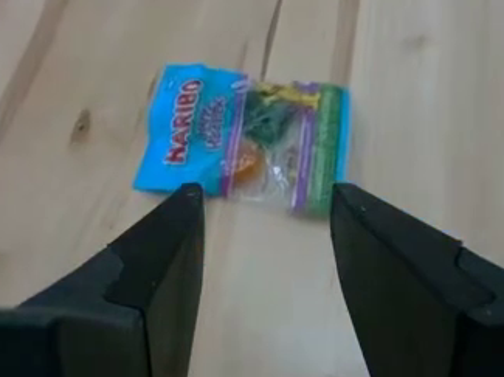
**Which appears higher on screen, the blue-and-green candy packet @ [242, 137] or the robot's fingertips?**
the blue-and-green candy packet @ [242, 137]

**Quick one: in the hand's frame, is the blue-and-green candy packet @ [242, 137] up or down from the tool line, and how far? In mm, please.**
down: 36 mm

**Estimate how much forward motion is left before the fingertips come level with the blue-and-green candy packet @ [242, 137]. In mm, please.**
about 126 mm

